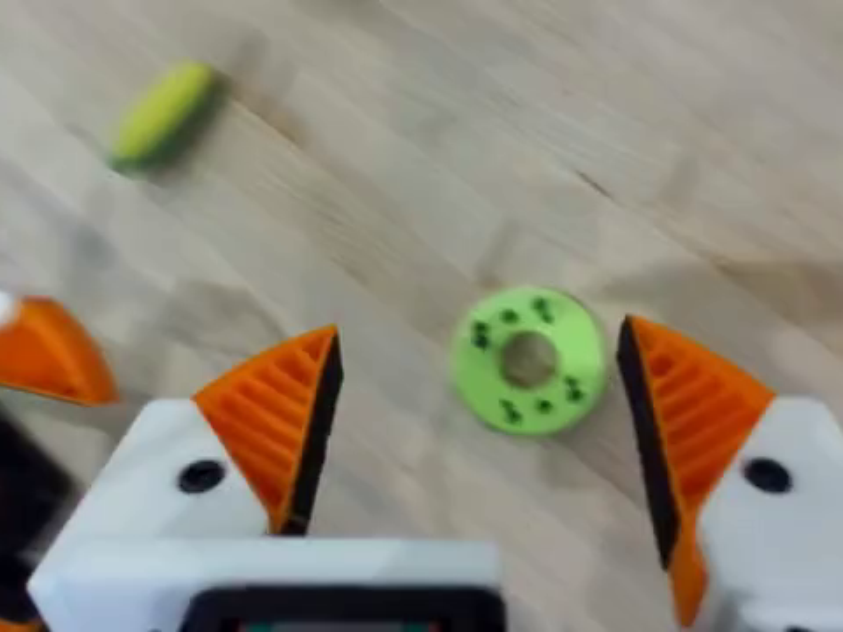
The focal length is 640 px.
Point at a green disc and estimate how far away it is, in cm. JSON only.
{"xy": [529, 348], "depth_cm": 39.1}
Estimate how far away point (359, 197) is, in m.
0.42
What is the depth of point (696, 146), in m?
0.37
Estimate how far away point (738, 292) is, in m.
0.37
